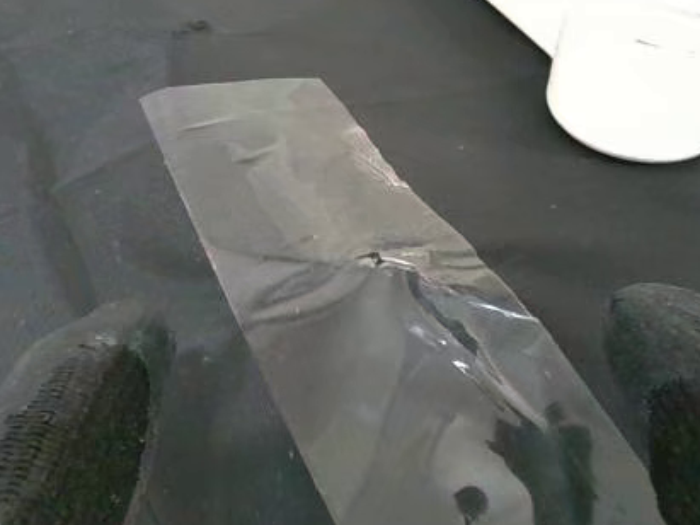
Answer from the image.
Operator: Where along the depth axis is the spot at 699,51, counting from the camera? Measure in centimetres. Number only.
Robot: 15.9
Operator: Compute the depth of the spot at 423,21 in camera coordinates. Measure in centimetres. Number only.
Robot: 24.1
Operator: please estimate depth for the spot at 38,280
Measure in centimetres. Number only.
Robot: 15.7
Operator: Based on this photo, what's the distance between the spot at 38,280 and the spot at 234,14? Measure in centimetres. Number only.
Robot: 13.0
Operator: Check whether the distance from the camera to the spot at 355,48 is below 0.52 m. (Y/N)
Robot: Y.
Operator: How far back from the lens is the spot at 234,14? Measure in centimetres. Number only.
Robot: 24.3
